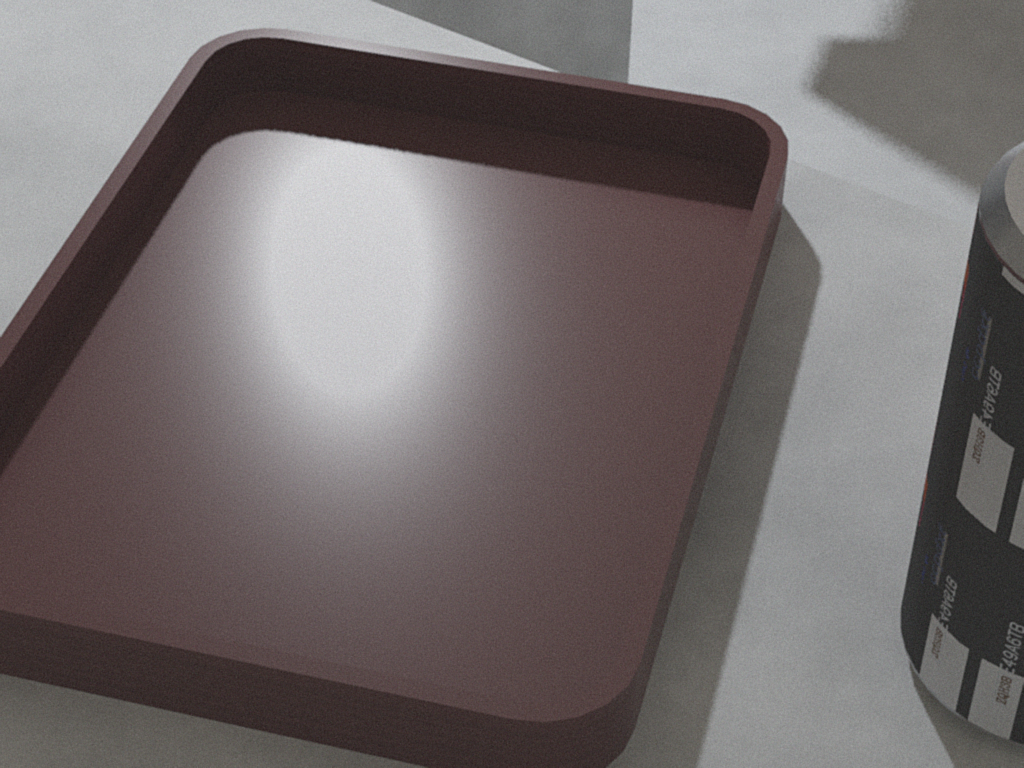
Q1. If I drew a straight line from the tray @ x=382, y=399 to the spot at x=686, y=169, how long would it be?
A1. 12.6 centimetres.

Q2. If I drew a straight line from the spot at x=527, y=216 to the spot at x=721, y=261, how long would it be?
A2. 5.4 centimetres.

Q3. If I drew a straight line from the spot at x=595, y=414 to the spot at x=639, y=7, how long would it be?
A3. 51.5 centimetres.

